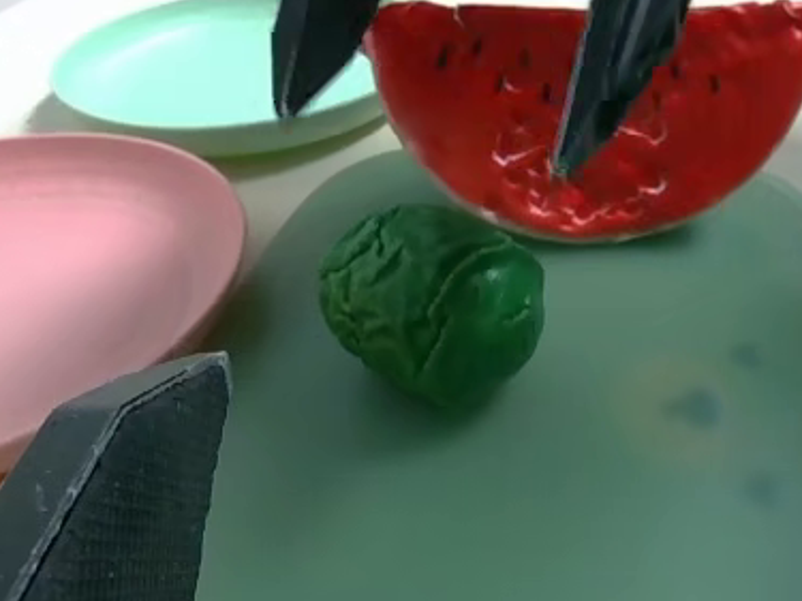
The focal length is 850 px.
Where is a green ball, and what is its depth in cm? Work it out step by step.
Location: (430, 294)
Endpoints: (330, 249), (533, 351)
Size in the image = sqrt((533 - 330)^2 + (351 - 249)^2) = 227 px
Physical size: about 6.4 cm
Distance = focal length * physical size / size in the image = 850 * 6.4 / 227 = 24.0 cm
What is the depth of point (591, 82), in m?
0.161
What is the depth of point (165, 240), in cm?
32.2
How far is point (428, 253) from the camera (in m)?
0.220
